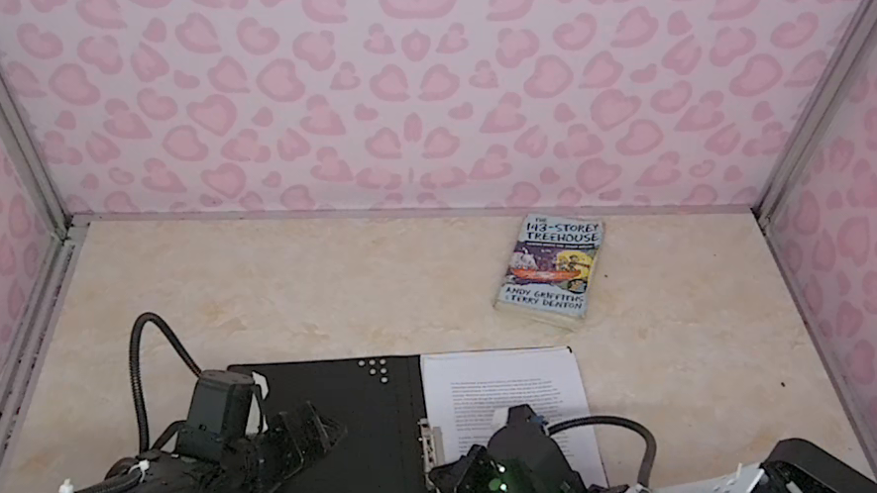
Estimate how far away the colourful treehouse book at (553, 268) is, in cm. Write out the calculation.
Edges: (507, 257), (599, 279)
Real span ≈ 13.9 cm
Apparent span = √((599 − 507)² + (279 − 257)²) = 95 px
Focal length ≈ 740 px
Depth = focal length × real span ÷ apparent span = 740 × 13.9 ÷ 95 = 108.3 cm
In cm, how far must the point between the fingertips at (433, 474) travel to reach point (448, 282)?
33.5
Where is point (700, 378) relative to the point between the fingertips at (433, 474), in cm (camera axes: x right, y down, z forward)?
38.1, -10.3, 11.7
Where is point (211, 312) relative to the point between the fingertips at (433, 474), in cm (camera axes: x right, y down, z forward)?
-31.8, -19.2, 19.6
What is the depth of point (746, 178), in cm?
122.1
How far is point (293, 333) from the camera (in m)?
1.092
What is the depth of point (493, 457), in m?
0.727
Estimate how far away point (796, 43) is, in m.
1.036
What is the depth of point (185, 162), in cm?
118.9
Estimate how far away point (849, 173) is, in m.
1.075
